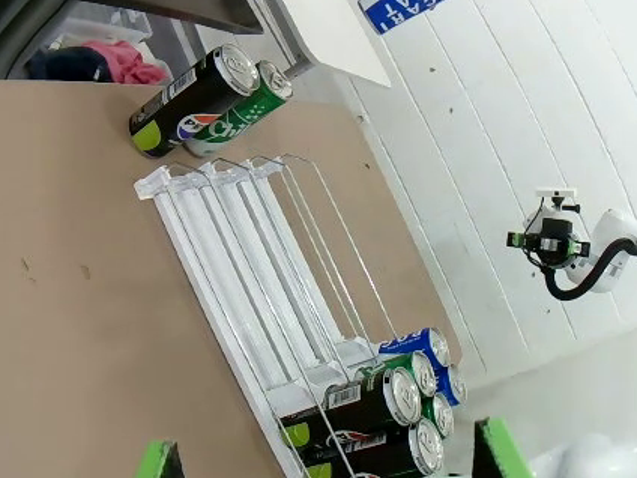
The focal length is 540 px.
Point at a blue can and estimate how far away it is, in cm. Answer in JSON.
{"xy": [451, 381], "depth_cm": 61.6}
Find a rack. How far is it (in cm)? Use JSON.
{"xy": [257, 256], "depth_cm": 61.8}
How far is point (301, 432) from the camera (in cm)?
51.1
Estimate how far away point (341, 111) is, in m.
1.056
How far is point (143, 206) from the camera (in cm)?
49.5
